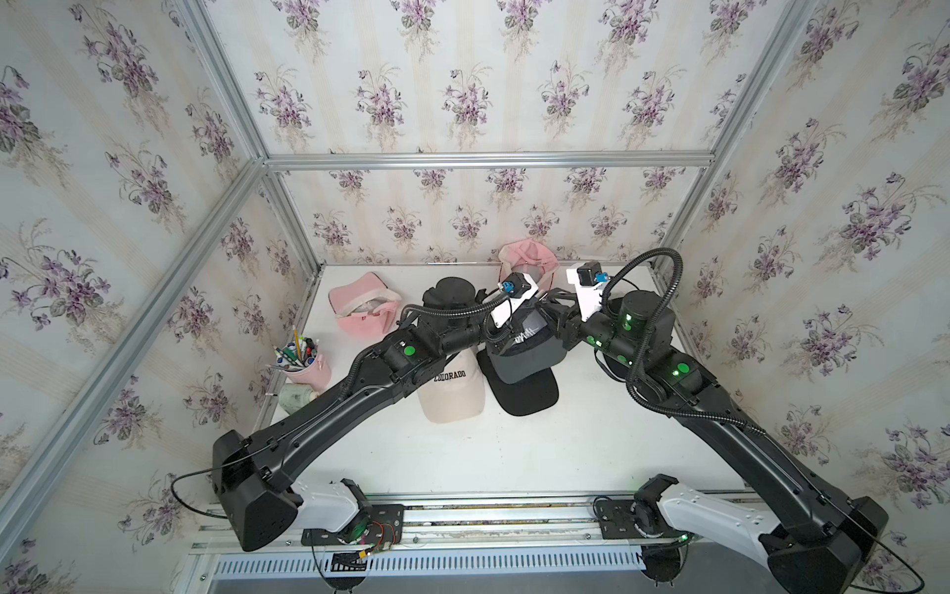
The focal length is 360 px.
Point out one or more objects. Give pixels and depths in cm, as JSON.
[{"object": "pink pen holder cup", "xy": [300, 359], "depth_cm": 90.6}, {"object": "pink cap", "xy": [366, 306], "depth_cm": 110.5}]
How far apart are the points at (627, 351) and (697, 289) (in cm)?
71.0
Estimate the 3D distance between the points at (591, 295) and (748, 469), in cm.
29.5
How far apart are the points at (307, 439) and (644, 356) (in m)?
0.46
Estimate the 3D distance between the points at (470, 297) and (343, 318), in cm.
66.5
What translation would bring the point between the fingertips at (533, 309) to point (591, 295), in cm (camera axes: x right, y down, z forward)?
8.0, -2.5, -8.3
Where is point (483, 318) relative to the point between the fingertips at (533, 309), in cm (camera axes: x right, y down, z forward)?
-9.3, 1.1, -8.3
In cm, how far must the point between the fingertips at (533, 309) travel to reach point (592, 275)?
13.9
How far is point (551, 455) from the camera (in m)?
0.85
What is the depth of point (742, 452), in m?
0.44
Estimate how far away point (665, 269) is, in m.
1.26
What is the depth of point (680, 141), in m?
0.96
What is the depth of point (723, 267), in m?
0.99
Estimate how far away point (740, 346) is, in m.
0.93
